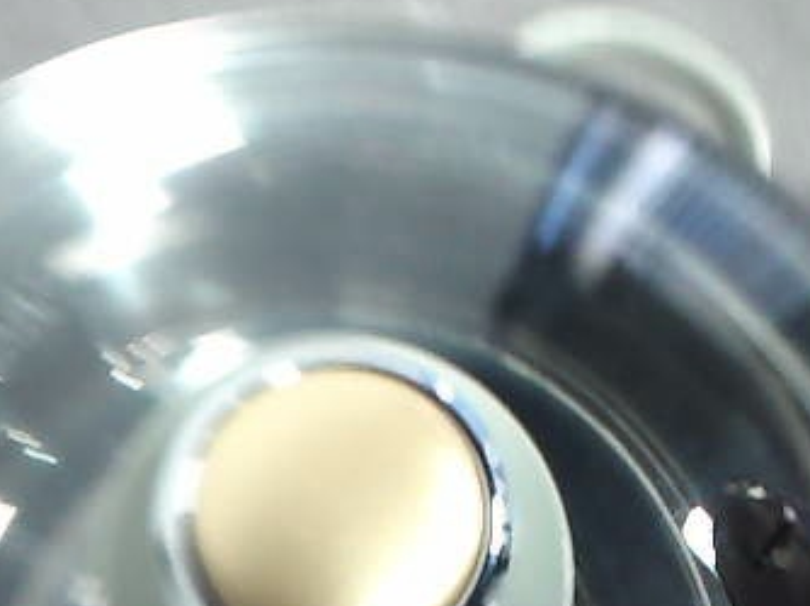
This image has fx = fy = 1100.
Up or down in image to aim the fingers at the lid at (343, 352): up
end effector to the lid at (343, 352) axial: 26 millimeters
